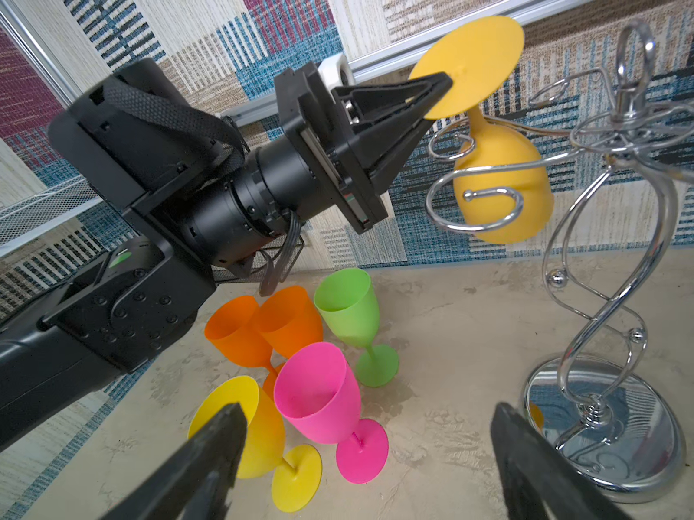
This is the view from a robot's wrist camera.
What's the distance from my viewpoint to pixel 62,453?
Answer: 663 mm
What's the distance from my viewpoint to pixel 131,217?
Answer: 186 mm
What's the distance from my viewpoint to pixel 558,486?
Answer: 62 mm
What's the distance from my viewpoint to pixel 429,19?
Answer: 401 mm
What's the distance from my viewpoint to pixel 387,112?
Answer: 202 mm
What's the distance from my viewpoint to pixel 378,366?
Answer: 490 mm
